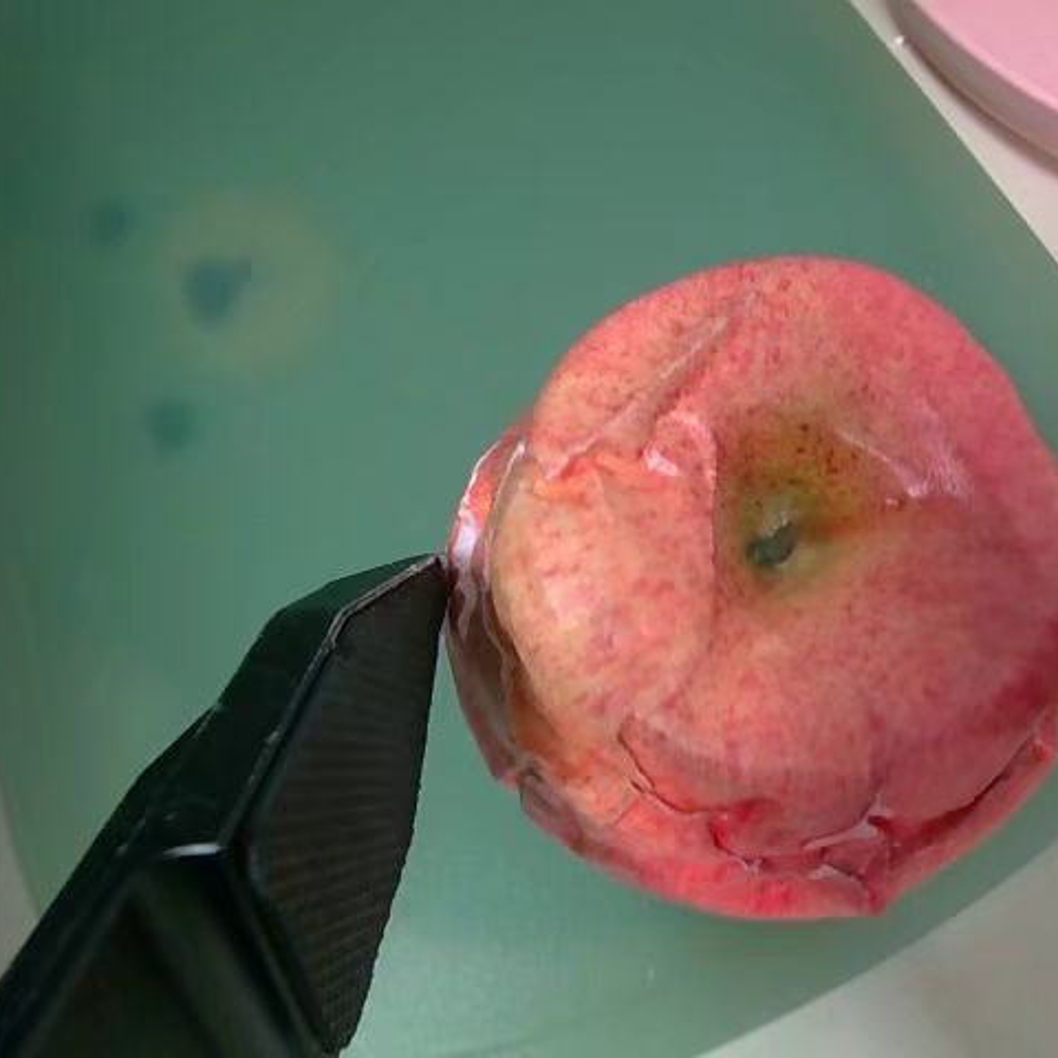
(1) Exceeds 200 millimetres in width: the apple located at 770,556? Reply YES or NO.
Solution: NO
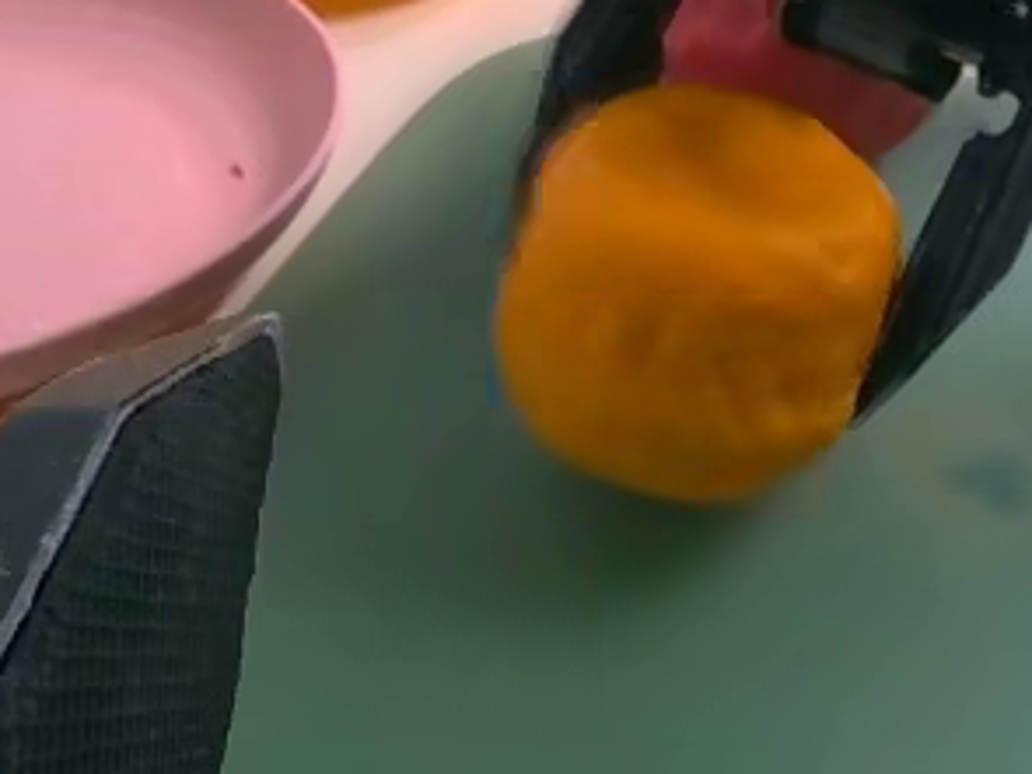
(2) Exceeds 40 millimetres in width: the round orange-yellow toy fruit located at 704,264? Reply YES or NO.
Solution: YES
